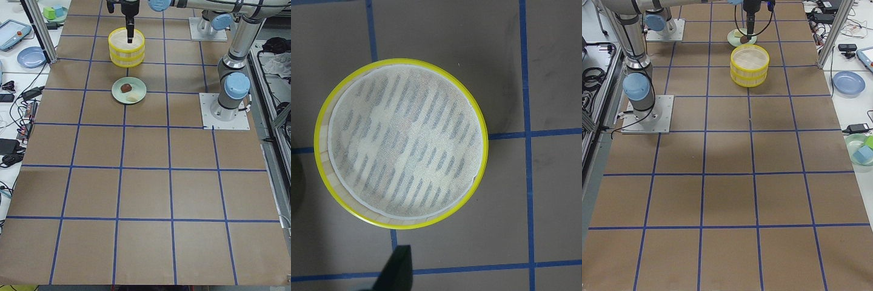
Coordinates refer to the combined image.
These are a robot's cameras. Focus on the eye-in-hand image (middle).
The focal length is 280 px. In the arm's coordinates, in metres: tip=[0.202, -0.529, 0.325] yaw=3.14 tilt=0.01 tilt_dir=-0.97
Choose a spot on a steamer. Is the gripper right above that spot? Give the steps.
Steamer: pixel (327, 176)
Going straight down, the gripper lands at: (484, 175)
Gap right in the image: about -0.213 m
Gap up in the image: about 0.001 m
Image right, in the arm's axes = (cos(yaw), sin(yaw)) = (cos(3.14), sin(3.14)) = (-1.000, 0.002)
Image up, in the arm's axes = (-sin(yaw), cos(yaw)) = (-0.002, -1.000)
Move = gap right * image right + gap up * image up = -0.213 * (-1.000, 0.002) + 0.001 * (-0.002, -1.000) = (0.213, -0.001) m
Goal = tip + move = (0.202, -0.529) + (0.213, -0.001) = (0.415, -0.530) m
Length of the move = sqrt(0.213^2 + (-0.001)^2) = 0.213 m
Lined up (within 0.02 m)? 0.213 >= 0.02, so no
